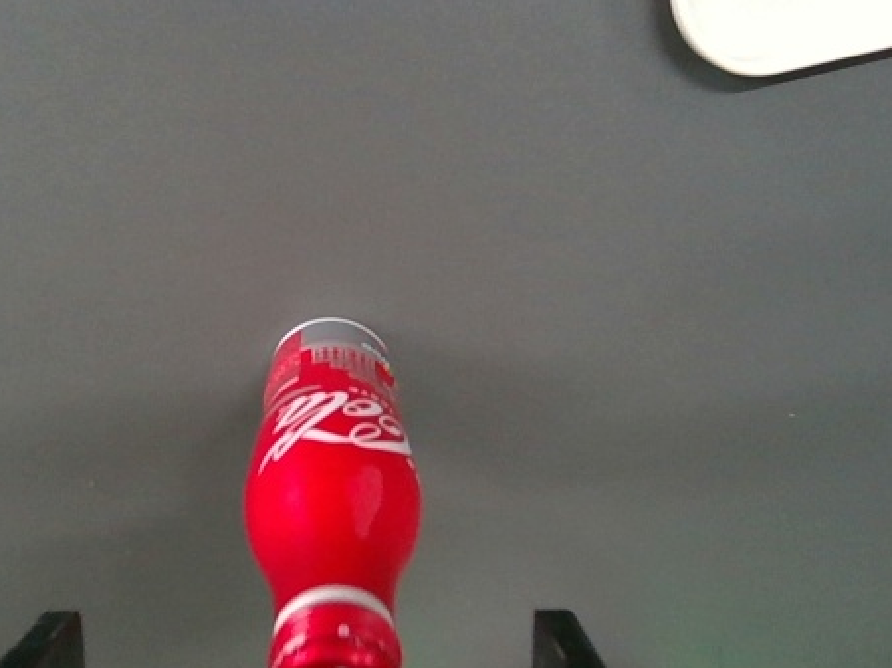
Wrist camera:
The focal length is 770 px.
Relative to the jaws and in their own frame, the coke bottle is 0.006 m to the right, 0.018 m up and 0.037 m forward.
